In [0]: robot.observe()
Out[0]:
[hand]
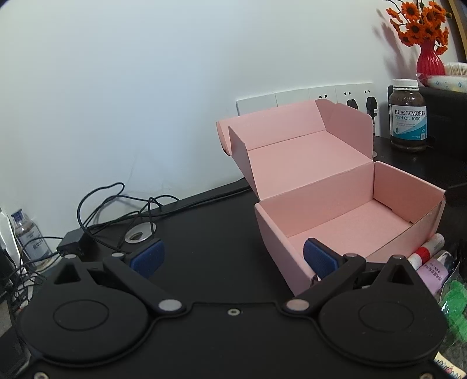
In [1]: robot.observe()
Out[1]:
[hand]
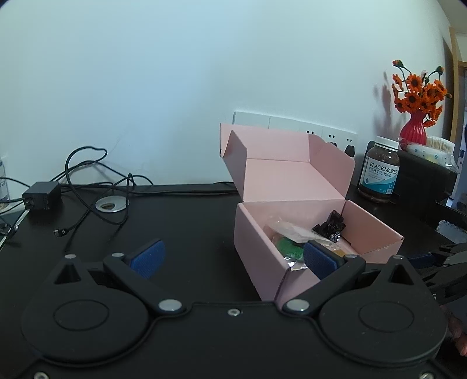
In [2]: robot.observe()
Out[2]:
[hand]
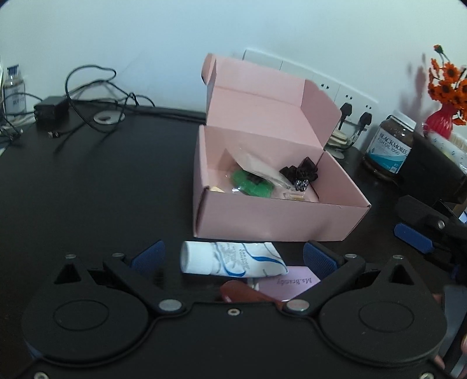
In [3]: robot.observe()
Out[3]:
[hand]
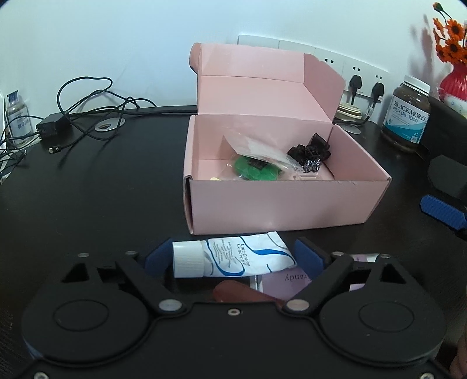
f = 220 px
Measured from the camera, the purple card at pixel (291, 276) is 5.6 inches away.
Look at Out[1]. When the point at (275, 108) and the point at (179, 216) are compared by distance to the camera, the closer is the point at (179, 216).
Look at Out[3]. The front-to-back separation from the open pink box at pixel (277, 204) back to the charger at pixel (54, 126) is 5.1 inches.
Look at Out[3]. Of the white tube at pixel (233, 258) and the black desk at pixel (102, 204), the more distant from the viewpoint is the black desk.
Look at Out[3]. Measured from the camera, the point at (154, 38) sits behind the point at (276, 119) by 4.2 inches.
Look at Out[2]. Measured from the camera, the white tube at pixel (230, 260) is 6.4 inches away.
